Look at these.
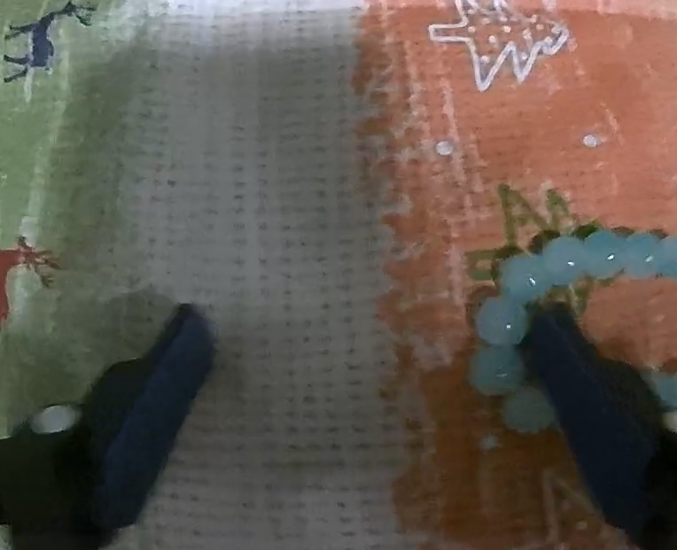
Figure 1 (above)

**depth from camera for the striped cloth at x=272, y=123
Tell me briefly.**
It's about 13.4cm away.

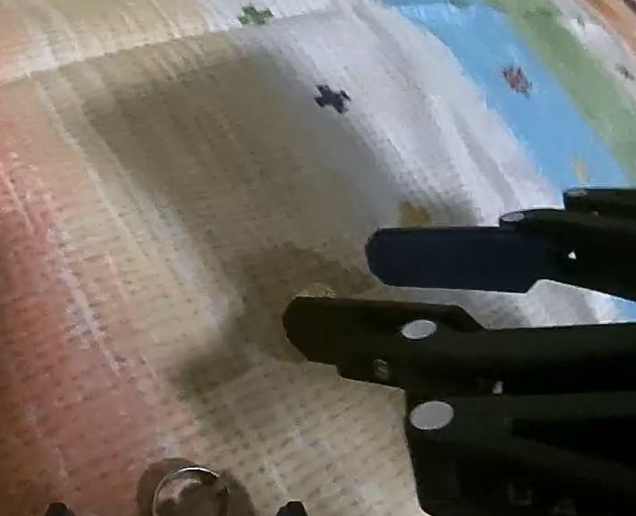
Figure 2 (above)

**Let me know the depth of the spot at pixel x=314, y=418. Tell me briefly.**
Depth: 14.5cm.

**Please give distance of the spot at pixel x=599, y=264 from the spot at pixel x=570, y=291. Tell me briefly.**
I'd say 8.4cm.

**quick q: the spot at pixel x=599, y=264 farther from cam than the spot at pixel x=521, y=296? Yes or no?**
No.

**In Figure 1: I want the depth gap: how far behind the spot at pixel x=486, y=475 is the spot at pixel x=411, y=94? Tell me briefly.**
Roughly 2.6cm farther from the camera.

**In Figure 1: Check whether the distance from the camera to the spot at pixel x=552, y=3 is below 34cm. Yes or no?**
Yes.

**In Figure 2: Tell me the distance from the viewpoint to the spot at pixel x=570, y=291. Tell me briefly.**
Roughly 21.1cm from the viewpoint.

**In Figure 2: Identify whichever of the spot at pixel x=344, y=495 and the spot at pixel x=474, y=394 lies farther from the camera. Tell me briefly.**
The spot at pixel x=344, y=495 sits farther back.

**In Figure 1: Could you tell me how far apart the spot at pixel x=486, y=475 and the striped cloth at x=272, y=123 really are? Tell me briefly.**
That's roughly 9.9cm.

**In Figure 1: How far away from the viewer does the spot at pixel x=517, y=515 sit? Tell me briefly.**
The depth is 10.7cm.

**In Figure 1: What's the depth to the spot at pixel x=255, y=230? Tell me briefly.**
Around 12.6cm.

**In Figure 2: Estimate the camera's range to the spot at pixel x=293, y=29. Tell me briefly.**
Roughly 23.2cm from the viewpoint.

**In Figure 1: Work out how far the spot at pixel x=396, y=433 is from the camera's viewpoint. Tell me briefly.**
Its depth is about 11.3cm.

